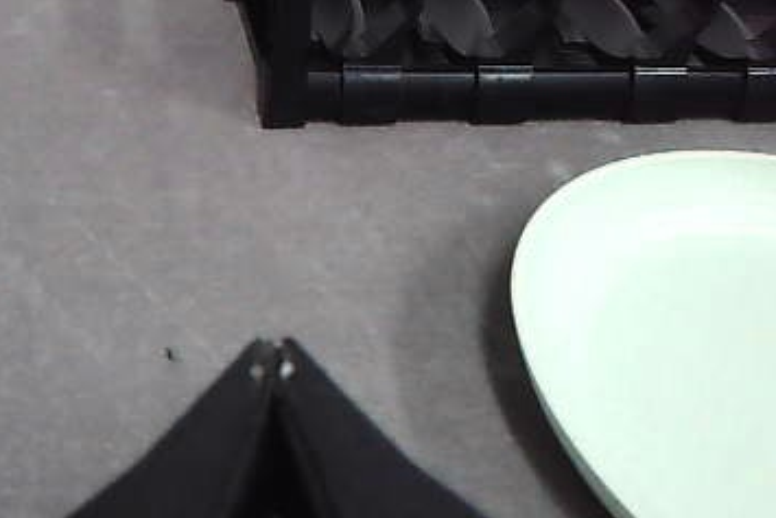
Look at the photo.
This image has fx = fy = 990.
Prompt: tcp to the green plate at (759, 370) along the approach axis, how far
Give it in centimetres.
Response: 13.7

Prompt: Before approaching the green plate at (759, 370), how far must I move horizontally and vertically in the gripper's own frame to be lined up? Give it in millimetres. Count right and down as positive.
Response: (142, 84)

